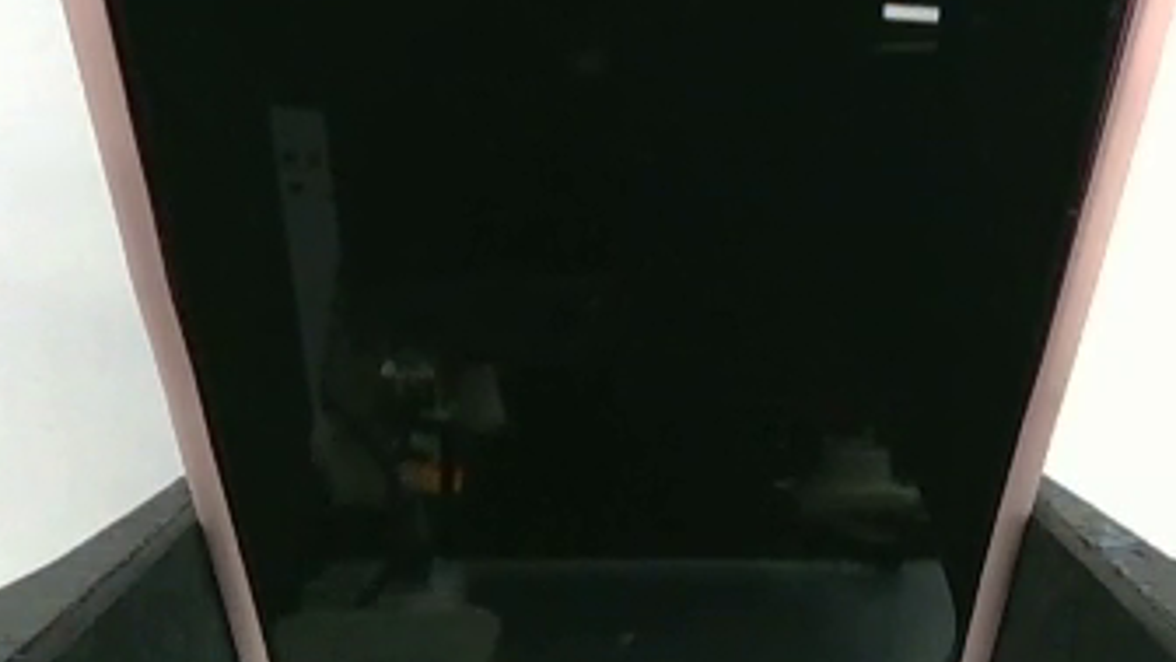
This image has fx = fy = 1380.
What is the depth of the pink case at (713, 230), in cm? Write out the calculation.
Actual span: about 7.5 cm
Edges: (121, 218), (1108, 238)
Apparent span = sqrt((1108 - 121)^2 + (238 - 218)^2) = 987 px
Depth = focal length * actual span / apparent span = 1380 * 7.5 / 987 = 10.5 cm
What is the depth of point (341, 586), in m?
0.126
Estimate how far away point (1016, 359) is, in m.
0.112
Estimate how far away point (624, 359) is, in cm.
11.1
